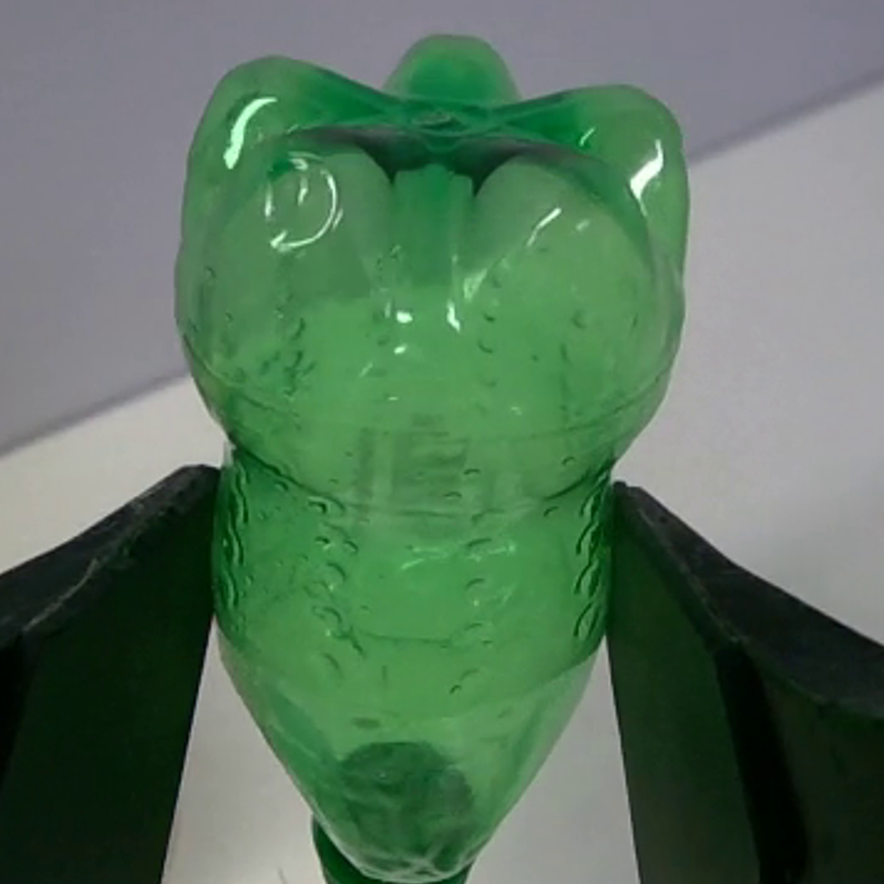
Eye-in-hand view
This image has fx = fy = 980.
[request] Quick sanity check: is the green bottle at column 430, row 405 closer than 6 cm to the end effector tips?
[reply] yes
